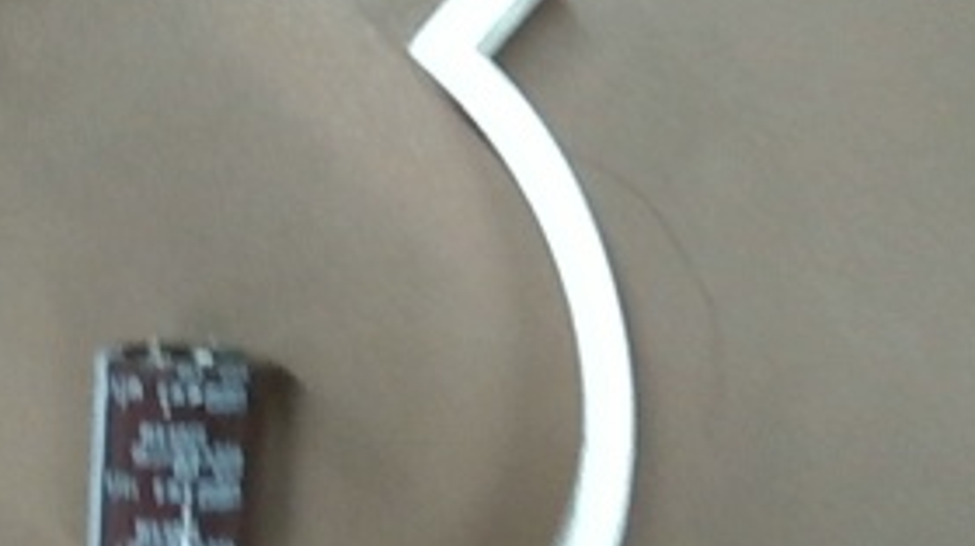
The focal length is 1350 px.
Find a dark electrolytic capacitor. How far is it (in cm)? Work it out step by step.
Location: (172, 405)
Edges: (95, 489), (248, 494)
Size in the image = sqrt((248 - 95)**2 + (494 - 489)**2) = 153 px
True size ~ 2.5 cm
Depth = focal length * true size / size in the image = 1350 * 2.5 / 153 = 22.1 cm
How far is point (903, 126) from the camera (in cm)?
22.4
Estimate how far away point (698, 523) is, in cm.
23.7
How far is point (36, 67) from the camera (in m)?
0.247
